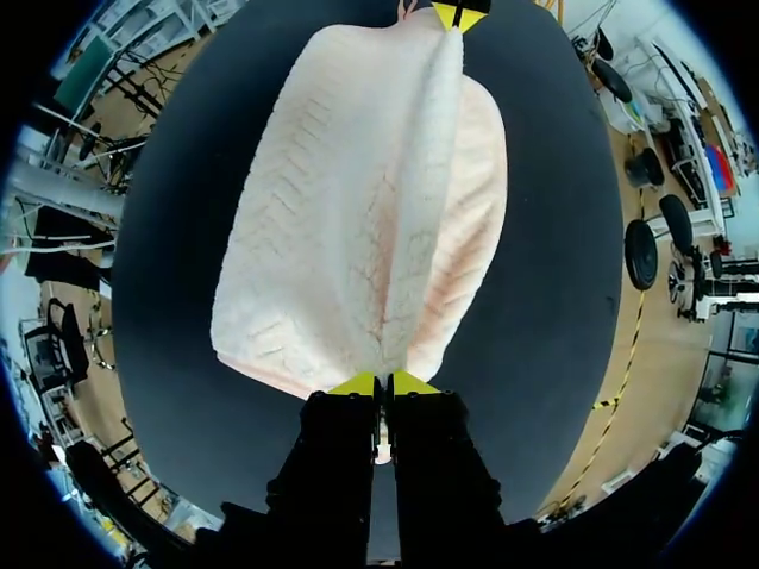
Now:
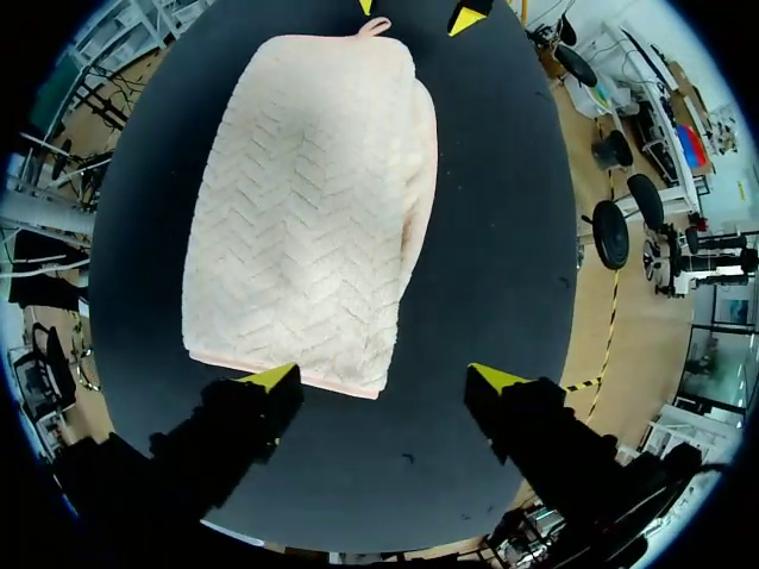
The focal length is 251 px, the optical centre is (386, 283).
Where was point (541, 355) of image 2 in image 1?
[587, 375]
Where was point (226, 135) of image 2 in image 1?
[279, 120]
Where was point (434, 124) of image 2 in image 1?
[498, 132]
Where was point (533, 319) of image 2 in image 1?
[581, 338]
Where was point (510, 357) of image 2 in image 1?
[561, 377]
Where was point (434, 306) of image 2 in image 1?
[494, 321]
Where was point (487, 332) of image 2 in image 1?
[539, 350]
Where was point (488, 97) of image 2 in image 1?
[544, 109]
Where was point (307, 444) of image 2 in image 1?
hidden
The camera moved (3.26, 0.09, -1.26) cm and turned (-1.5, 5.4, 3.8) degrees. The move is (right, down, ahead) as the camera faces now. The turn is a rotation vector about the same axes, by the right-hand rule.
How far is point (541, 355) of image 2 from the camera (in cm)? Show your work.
Same point in image 1: (587, 375)
Lens distortion: too large to triangulate
Estimated depth ≈ 24.0 cm
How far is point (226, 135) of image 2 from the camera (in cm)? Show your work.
Same point in image 1: (279, 120)
Lens distortion: too large to triangulate
Estimated depth ≈ 16.6 cm
